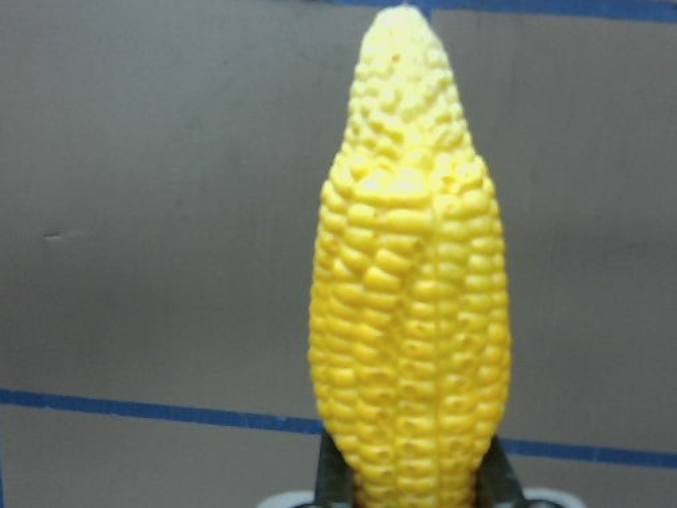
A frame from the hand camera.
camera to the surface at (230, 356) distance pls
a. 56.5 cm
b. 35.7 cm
b. 35.7 cm
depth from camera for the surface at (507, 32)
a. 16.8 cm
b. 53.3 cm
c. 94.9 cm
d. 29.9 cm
d. 29.9 cm
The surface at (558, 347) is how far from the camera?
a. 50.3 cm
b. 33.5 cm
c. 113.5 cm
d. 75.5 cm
b. 33.5 cm
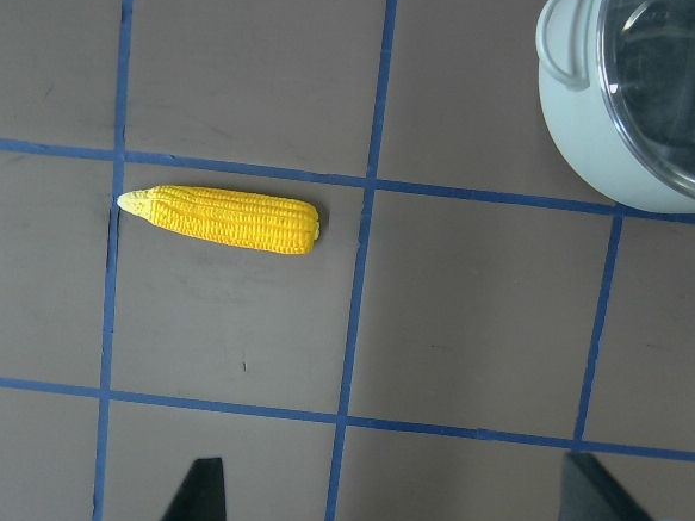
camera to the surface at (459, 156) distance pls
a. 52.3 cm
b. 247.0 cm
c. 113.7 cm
a. 52.3 cm
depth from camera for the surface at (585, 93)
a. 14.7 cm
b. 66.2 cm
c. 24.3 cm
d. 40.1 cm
d. 40.1 cm
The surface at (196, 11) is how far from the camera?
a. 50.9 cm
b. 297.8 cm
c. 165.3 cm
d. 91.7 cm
a. 50.9 cm
